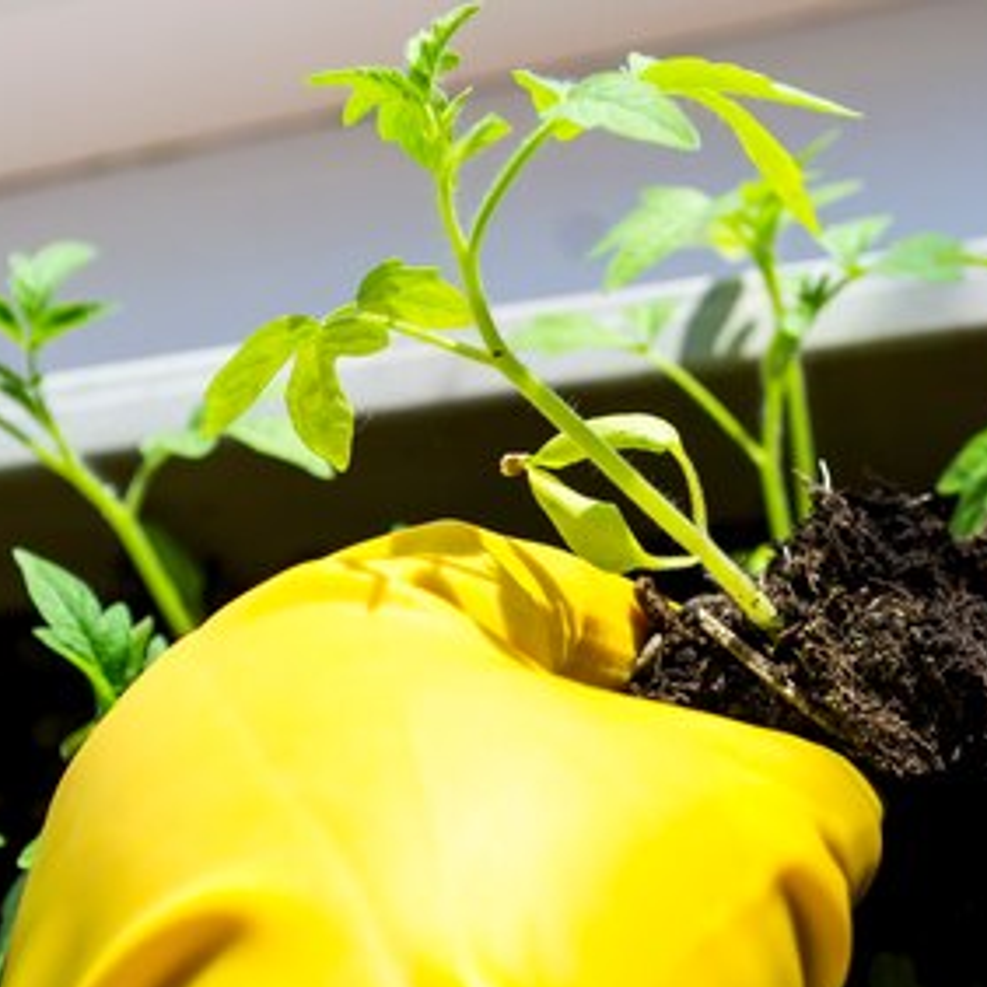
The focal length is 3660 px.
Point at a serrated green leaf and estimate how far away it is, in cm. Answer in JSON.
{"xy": [733, 85], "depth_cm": 46.1}
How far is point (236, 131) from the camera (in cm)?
74.2
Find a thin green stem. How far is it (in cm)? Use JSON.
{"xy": [568, 411], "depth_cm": 48.6}
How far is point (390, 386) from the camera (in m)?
0.615
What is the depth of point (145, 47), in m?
0.728
